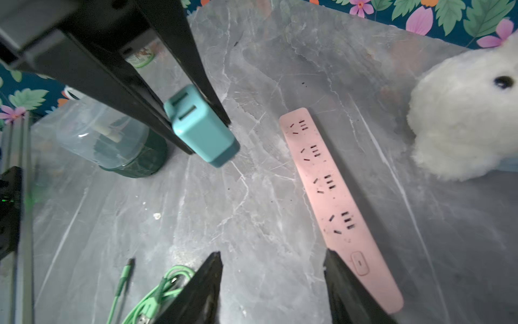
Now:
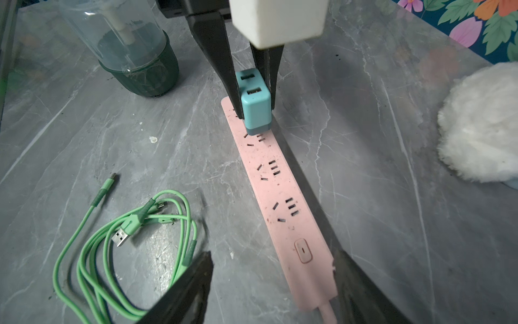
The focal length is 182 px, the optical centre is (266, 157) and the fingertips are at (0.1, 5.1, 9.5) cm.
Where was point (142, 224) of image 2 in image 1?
[160, 303]
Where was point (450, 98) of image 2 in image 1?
[412, 103]
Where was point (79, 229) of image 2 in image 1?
[109, 321]
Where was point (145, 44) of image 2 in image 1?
[131, 139]
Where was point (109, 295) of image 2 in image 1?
out of view
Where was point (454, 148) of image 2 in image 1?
[425, 153]
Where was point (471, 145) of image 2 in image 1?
[441, 147]
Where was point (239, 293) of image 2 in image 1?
out of view
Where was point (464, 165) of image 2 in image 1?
[440, 169]
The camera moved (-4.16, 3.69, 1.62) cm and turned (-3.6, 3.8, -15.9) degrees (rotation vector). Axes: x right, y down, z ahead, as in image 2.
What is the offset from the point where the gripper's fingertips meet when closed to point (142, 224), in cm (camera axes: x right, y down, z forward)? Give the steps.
In image 1: (160, 303)
Lens distortion: small, but non-square pixels can throw off triangulation
Estimated depth ≈ 18.9 cm
Right of the camera ≈ -13.1 cm
Down from the camera ≈ 6.5 cm
Offset = (right, down, depth) - fingertips = (-13.1, 6.5, 18.9) - (0.1, 5.1, 9.5) = (-13.2, 1.4, 9.4) cm
Is that point where the fingertips would close? no
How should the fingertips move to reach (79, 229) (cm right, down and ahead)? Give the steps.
In image 1: (109, 321)
Lens distortion: small, but non-square pixels can throw off triangulation
Estimated depth ≈ 19.1 cm
Right of the camera ≈ -19.8 cm
Down from the camera ≈ 7.1 cm
Offset = (right, down, depth) - fingertips = (-19.8, 7.1, 19.1) - (0.1, 5.1, 9.5) = (-19.9, 2.0, 9.6) cm
Is that point where the fingertips would close? no
